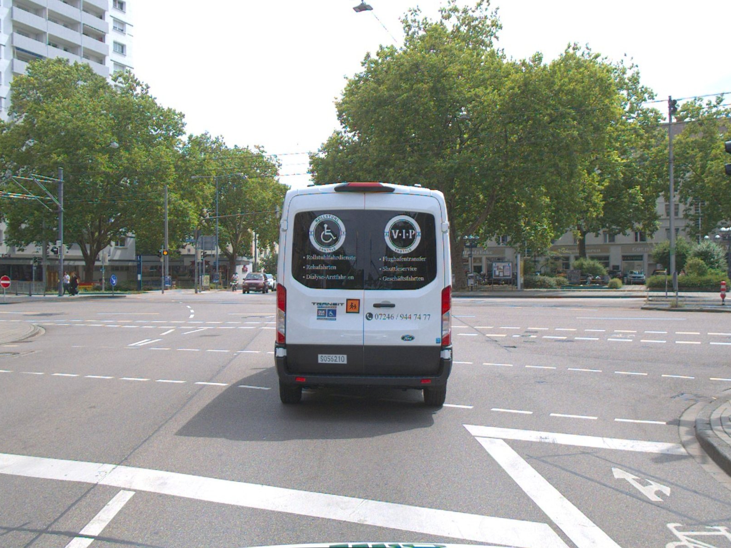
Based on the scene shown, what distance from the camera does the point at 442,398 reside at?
27.9ft

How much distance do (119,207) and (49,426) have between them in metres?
65.6

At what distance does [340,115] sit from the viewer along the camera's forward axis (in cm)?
6647

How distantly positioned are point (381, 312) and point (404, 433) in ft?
3.95

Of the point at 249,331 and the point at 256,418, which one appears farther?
the point at 249,331

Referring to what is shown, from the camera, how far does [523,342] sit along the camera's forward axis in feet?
51.0

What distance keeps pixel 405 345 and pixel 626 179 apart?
77184 millimetres

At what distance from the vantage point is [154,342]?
656 inches

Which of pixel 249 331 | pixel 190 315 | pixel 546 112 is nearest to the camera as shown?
pixel 249 331

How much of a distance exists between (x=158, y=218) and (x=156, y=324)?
1976 inches

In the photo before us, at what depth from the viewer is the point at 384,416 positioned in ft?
26.7

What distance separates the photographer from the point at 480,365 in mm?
12313

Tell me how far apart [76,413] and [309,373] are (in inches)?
110

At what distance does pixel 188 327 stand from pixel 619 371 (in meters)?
12.9

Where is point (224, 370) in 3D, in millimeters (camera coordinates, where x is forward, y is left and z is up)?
(11557, 2216, -1449)

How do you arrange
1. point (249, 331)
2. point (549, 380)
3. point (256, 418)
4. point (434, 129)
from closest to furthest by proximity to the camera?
point (256, 418) → point (549, 380) → point (249, 331) → point (434, 129)

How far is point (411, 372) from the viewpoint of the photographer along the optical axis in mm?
7702

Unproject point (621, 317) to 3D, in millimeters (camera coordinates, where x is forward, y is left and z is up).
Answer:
(21177, -7289, -1185)

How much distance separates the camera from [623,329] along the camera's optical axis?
17926 mm

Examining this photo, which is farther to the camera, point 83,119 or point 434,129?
point 83,119

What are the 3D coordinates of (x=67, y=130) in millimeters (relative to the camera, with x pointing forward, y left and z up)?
(63719, 25969, 11918)

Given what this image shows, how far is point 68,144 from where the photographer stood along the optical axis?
64.7 m

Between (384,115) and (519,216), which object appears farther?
(519,216)
